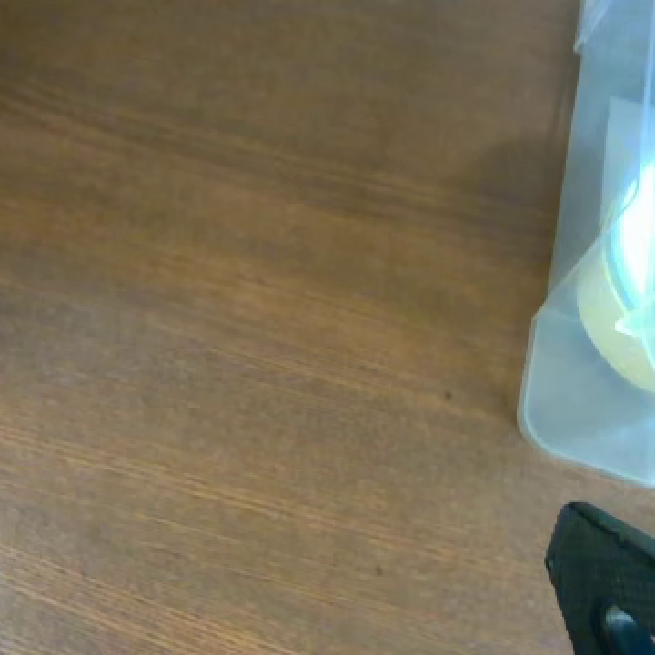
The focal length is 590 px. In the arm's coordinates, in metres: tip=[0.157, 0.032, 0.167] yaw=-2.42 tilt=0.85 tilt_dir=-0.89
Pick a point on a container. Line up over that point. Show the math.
Container: pixel (599, 381)
Spot straight below the gripper: (249, 562)
Gap right in the image ~ 0.176 m
Gap up in the image ~ 0.089 m
Image right, in the arm's axes = (cos(yaw), sin(yaw)) = (cos(-2.42), sin(-2.42)) = (-0.751, -0.661)
Image up, in the arm's axes = (-sin(yaw), cos(yaw)) = (0.661, -0.751)
Move = gap right * image right + gap up * image up = 0.176 * (-0.751, -0.661) + 0.089 * (0.661, -0.751) = (-0.073, -0.183) m
Goal = tip + move = (0.157, 0.032) + (-0.073, -0.183) = (0.084, -0.151) m
Distance to move = sqrt((-0.073)**2 + (-0.183)**2) = 0.197 m
Lined up already (within 0.02 m)? 0.197 >= 0.02, so no
